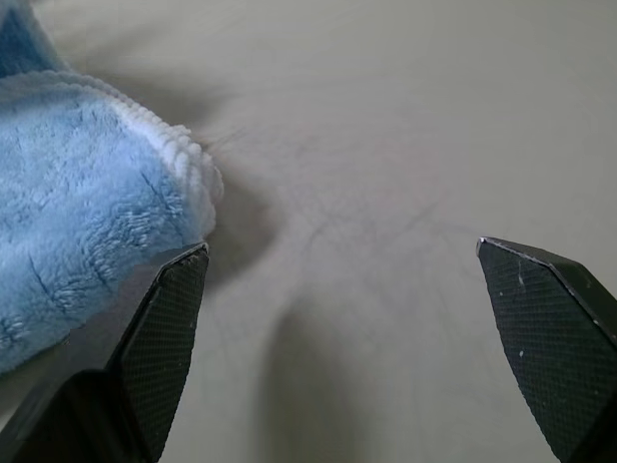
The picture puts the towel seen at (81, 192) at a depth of 99 mm.
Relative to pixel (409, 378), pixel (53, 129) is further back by 26 mm.
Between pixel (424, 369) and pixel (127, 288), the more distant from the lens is pixel (424, 369).
